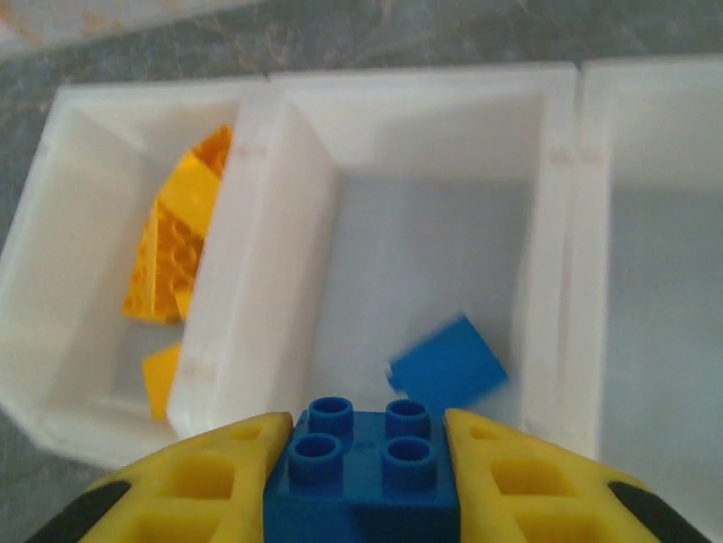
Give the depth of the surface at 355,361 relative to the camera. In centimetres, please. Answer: 22.4 centimetres
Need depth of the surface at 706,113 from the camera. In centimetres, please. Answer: 14.5 centimetres
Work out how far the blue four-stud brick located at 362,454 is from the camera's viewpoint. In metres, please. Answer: 0.081 metres
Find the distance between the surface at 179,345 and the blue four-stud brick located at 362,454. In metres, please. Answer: 0.164 metres
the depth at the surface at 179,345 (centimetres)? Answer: 21.7 centimetres
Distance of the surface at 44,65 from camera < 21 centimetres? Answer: no
